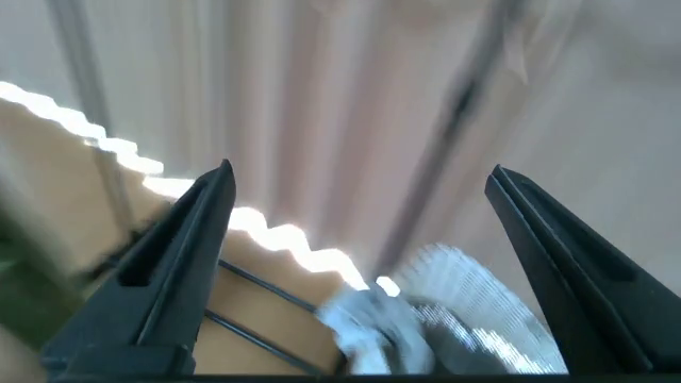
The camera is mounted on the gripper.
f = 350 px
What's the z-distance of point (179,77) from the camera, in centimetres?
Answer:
91.2 centimetres
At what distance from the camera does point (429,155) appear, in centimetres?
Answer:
83.6 centimetres
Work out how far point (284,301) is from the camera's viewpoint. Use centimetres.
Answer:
96.3 centimetres
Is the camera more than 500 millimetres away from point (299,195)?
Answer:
yes
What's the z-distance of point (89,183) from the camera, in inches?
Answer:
43.9 inches
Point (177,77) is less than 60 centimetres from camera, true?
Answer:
no
